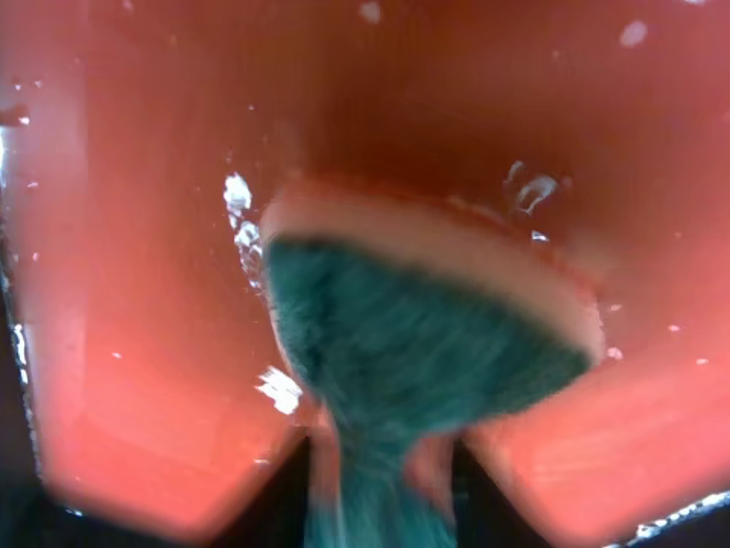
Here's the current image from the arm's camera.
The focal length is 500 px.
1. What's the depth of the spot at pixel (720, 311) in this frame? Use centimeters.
8.2 cm
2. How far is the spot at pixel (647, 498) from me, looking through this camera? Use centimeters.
12.4 cm
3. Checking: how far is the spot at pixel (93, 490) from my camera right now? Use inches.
7.4 in
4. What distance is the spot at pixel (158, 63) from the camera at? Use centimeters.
7.3 cm
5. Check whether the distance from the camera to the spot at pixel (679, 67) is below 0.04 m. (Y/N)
N
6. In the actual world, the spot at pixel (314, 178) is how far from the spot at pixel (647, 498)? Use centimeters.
11.8 cm
